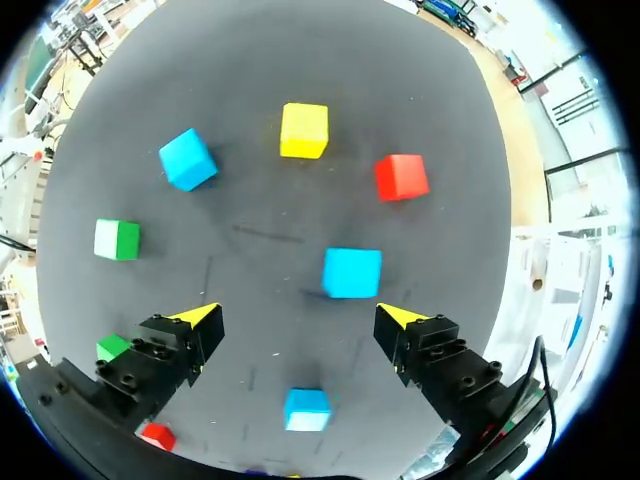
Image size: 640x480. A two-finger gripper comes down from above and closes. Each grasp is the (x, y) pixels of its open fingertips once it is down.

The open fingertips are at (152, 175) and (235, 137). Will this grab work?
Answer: Yes

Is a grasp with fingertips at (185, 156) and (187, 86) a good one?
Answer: No

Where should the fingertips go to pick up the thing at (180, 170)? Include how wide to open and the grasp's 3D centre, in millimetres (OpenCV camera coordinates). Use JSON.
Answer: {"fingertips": [[166, 183], [222, 146]], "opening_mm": 54, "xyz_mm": [-87, -52, 140]}

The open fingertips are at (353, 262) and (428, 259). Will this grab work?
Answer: No

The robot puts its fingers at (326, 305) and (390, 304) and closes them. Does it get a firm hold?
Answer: No

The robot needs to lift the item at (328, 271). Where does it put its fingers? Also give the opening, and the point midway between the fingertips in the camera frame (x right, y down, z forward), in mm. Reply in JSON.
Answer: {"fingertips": [[297, 271], [389, 273]], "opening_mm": 71, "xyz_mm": [29, 30, 149]}

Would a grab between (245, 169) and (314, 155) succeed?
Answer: No

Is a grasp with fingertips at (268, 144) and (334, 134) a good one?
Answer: Yes

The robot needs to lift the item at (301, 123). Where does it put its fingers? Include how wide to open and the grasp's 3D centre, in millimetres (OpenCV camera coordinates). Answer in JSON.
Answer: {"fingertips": [[267, 134], [335, 139]], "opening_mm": 52, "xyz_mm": [-3, -74, 151]}

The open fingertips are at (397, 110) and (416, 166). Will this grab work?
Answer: No

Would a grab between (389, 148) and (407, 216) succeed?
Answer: Yes

